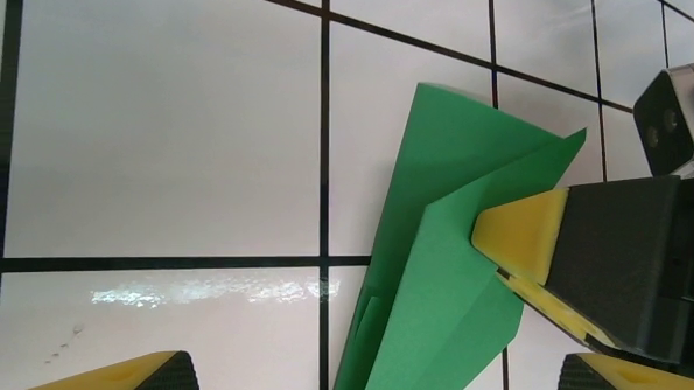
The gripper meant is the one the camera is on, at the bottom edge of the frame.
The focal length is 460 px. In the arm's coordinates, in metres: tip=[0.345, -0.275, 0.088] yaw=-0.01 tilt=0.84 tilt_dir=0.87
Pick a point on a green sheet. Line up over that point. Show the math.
Green sheet: at (436, 314)
Going straight down, the gripper lands at: (243, 333)
Gap right in the picture ~ 0.069 m
Gap up in the picture ~ 0.005 m
Picture right, in the arm's axes = (cos(yaw), sin(yaw)) = (cos(-0.01), sin(-0.01)) = (1.000, -0.010)
Picture up, in the arm's axes = (-sin(yaw), cos(yaw)) = (0.010, 1.000)
Move = gap right * picture right + gap up * picture up = 0.069 * (1.000, -0.010) + 0.005 * (0.010, 1.000) = (0.069, 0.004) m
Goal = tip + move = (0.345, -0.275) + (0.069, 0.004) = (0.414, -0.271) m
Length of the move = sqrt(0.069**2 + 0.004**2) = 0.069 m
Lined up before moving (within 0.02 m)? 0.069 >= 0.02, so no
